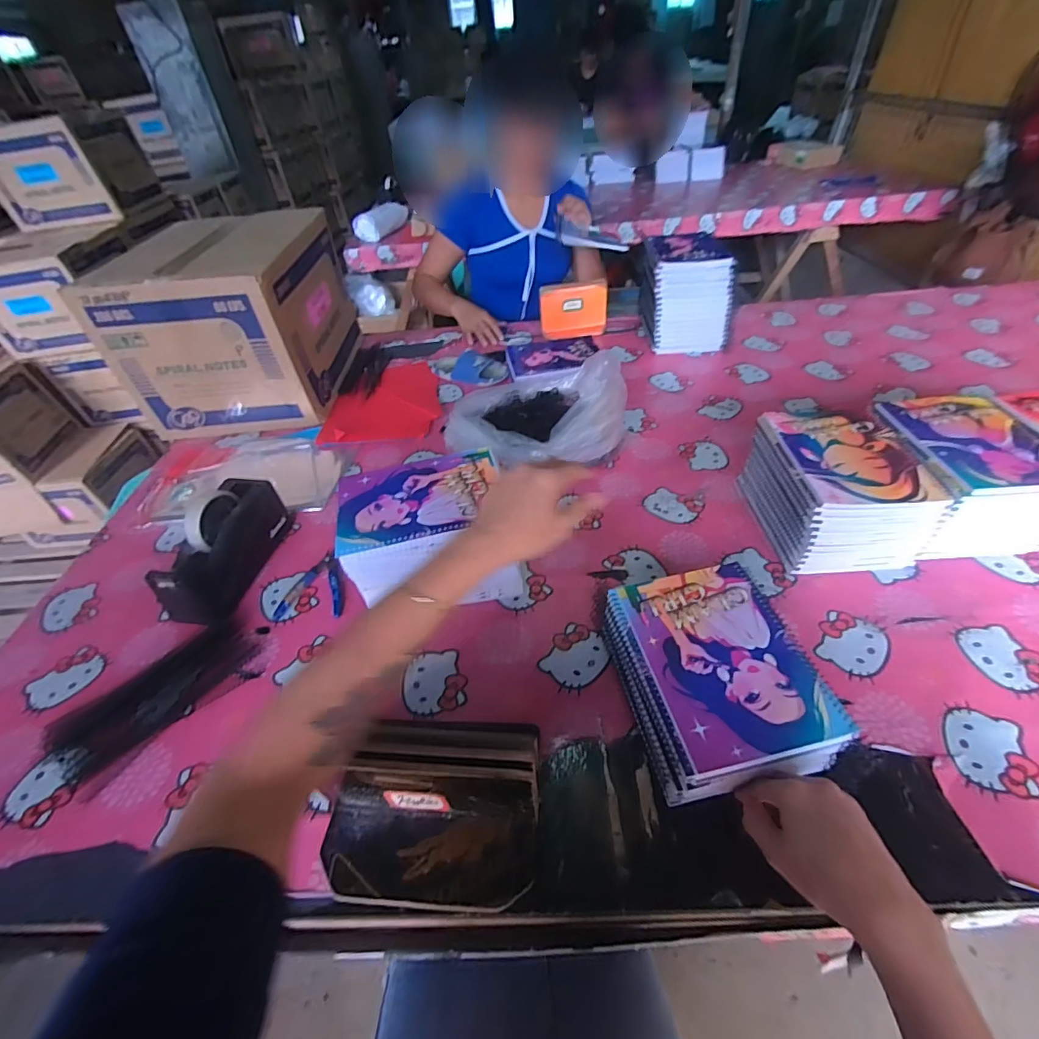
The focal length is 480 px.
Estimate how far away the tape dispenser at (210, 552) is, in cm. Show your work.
Opposite edges: (269, 482), (170, 620)
True size ≈ 23.3 cm
Size in the image = √((269 - 170)² + (620 - 482)²) = 170 px
Depth = focal length × true size / size in the image = 480 × 23.3 / 170 = 65.8 cm
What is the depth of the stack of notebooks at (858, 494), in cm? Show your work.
Opposite edges: (742, 494), (950, 494)
True size ≈ 28.0 cm
Size in the image = 950 - 742 = 208 px
Depth = focal length × true size / size in the image = 480 × 28.0 / 208 = 64.6 cm
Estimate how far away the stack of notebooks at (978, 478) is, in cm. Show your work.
Opposite edges: (895, 432), (1038, 432)
True size ≈ 19.4 cm
Size in the image = 1038 - 895 = 143 px
Depth = focal length × true size / size in the image = 480 × 19.4 / 143 = 65.1 cm
